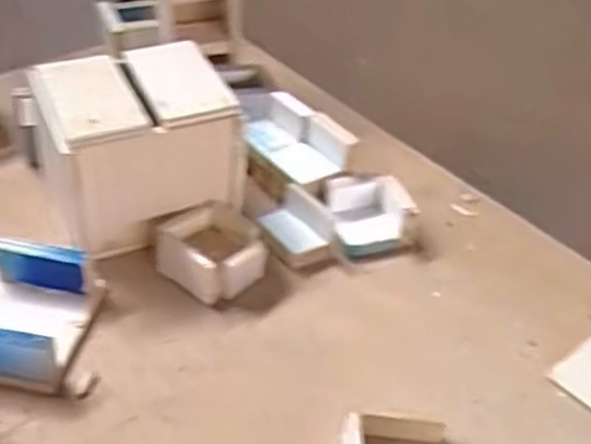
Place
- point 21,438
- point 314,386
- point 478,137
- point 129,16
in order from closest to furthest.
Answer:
point 21,438, point 314,386, point 129,16, point 478,137

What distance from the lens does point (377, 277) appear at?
701mm

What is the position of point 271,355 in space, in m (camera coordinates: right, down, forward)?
(-0.019, 0.108, 0.621)

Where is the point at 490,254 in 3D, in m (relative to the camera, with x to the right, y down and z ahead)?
(0.181, 0.031, 0.737)

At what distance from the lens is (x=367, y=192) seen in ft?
2.438

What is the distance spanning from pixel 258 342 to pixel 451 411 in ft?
0.521

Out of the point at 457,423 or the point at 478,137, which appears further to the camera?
the point at 478,137

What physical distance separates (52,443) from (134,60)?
352mm

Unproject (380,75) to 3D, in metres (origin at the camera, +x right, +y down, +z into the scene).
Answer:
(0.120, -0.208, 1.098)

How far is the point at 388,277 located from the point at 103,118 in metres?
0.289

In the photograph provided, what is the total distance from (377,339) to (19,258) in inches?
12.02

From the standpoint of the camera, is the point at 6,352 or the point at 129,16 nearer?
the point at 6,352

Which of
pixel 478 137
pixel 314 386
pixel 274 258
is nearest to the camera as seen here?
pixel 314 386

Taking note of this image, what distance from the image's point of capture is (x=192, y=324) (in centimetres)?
64.0

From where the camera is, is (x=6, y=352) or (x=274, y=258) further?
(x=274, y=258)

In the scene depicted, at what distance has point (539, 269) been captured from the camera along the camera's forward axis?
28.49 inches

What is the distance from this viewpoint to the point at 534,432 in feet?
1.916

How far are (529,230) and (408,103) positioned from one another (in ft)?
1.210

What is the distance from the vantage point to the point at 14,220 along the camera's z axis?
0.707 m

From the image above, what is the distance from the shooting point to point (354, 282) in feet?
2.287

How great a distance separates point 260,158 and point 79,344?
259mm

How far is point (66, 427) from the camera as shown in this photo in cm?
55.1

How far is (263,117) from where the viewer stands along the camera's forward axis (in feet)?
2.607
